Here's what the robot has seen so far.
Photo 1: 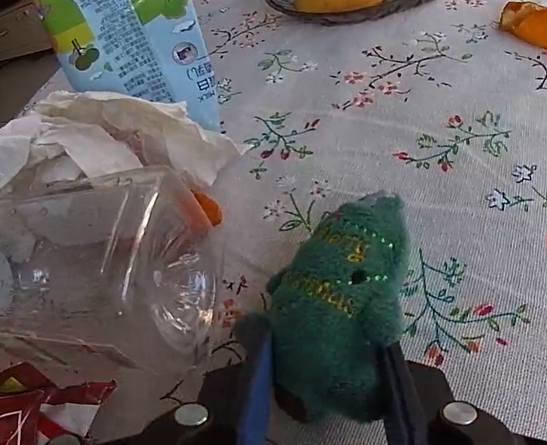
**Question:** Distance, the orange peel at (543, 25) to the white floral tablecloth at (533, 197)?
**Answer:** approx 115 millimeters

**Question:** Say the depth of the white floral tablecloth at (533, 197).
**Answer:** Roughly 140 millimeters from the viewpoint.

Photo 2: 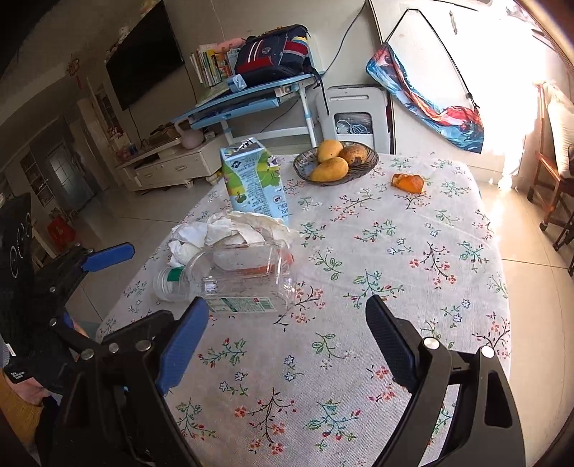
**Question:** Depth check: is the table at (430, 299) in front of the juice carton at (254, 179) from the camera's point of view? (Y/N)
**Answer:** Y

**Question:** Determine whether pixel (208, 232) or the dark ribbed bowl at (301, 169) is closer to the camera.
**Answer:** Pixel (208, 232), by the look of it.

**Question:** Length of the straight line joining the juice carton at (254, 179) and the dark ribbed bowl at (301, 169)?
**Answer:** ~167 millimeters

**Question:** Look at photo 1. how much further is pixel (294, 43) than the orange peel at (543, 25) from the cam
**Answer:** About 67 millimeters.

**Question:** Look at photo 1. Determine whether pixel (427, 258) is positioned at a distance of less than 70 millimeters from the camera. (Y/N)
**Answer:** N

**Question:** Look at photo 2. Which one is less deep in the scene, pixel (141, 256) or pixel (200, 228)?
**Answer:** Pixel (200, 228) is nearer.

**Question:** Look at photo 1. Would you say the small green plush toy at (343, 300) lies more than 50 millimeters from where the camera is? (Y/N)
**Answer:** Y

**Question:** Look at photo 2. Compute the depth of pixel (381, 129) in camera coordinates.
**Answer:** Maybe 932 millimeters.

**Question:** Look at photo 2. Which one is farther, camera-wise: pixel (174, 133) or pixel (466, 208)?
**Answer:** Pixel (174, 133).

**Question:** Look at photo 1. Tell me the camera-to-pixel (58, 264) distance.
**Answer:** I'd estimate 114 millimeters.

